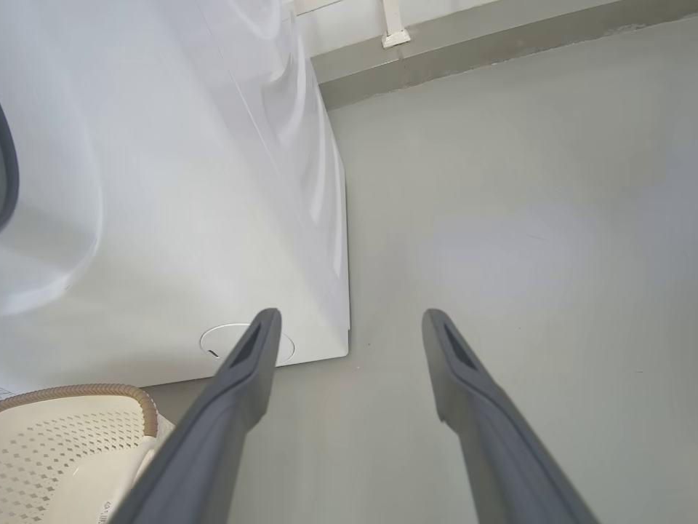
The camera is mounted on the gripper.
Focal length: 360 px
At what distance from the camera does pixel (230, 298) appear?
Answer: 13.0 inches
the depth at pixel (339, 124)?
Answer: 32.2 inches
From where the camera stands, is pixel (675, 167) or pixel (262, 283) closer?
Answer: Pixel (262, 283)
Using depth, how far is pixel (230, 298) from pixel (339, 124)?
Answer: 23.9 inches
